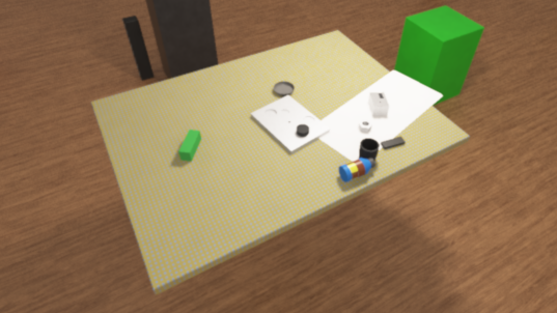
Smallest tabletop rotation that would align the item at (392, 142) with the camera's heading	72°
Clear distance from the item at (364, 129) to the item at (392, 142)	2.4 inches
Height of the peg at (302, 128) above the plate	0.7 inches
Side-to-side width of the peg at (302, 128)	1.7 inches
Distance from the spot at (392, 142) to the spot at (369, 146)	3.4 inches
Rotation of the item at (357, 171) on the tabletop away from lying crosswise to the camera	25°
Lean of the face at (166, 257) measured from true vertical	90°
